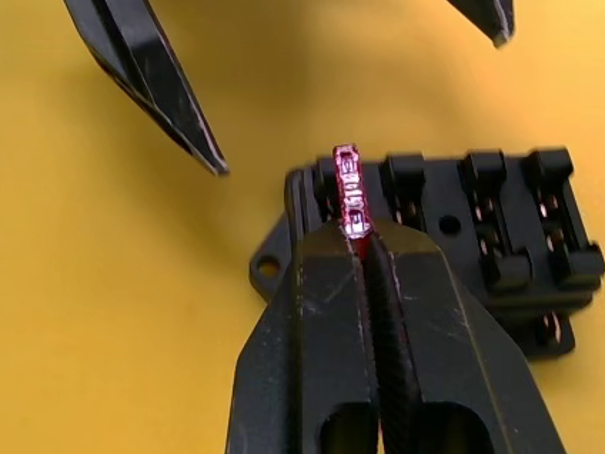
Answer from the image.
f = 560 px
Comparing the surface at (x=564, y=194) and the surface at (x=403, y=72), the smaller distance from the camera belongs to the surface at (x=564, y=194).
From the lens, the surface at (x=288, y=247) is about 13.6 centimetres away.
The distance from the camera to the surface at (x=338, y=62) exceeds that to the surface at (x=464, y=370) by 10.0 centimetres.
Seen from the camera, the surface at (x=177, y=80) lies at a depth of 11.5 centimetres.
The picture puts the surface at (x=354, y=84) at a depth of 15.9 centimetres.
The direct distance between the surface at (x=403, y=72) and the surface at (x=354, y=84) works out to 1.6 centimetres.
